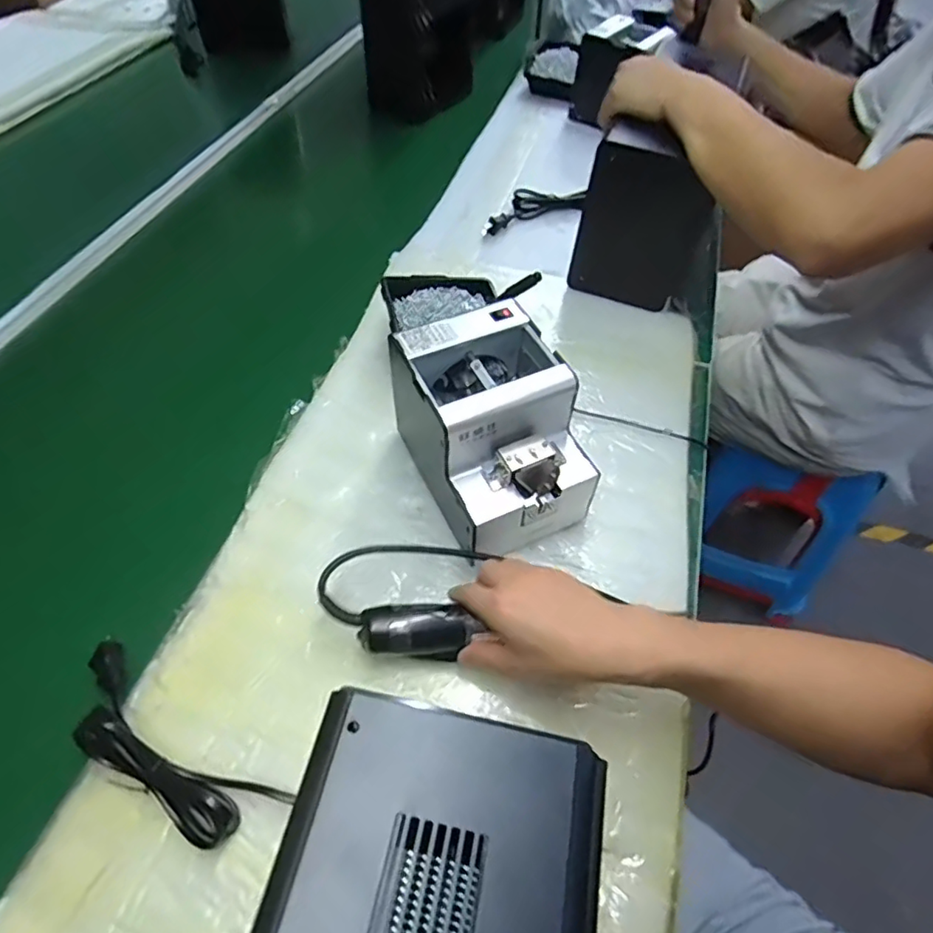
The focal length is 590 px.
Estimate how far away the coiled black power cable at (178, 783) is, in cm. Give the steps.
Edge pixels: (104, 640), (292, 804)
Actual span ≈ 18.1 cm
Span in pixels = √((292 − 104)² + (804 − 640)²) = 249 px
Distance = focal length × actual span ÷ span in pixels = 590 × 18.1 ÷ 249 = 42.9 cm
